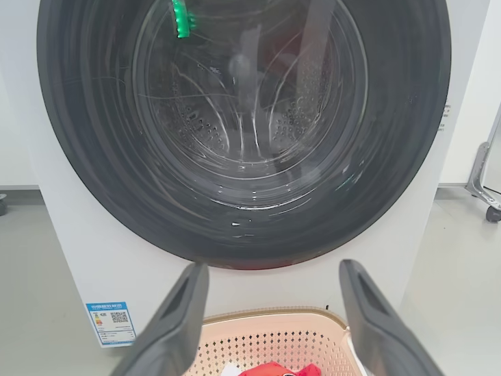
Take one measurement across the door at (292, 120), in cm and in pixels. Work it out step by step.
Real size ≈ 46.2 cm
Opposite edges: (50, 120), (440, 120)
Size in pixels = 440 - 50 = 390 px
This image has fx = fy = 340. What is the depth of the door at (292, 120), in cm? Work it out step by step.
Depth = focal length * real size / size in pixels = 340 * 46.2 / 390 = 40.3 cm
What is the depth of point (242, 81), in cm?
44.6
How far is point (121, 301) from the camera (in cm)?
55.5
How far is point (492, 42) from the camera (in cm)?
96.9
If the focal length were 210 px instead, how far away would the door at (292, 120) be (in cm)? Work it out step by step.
Depth = focal length * real size / size in pixels = 210 * 46.2 / 390 = 24.9 cm
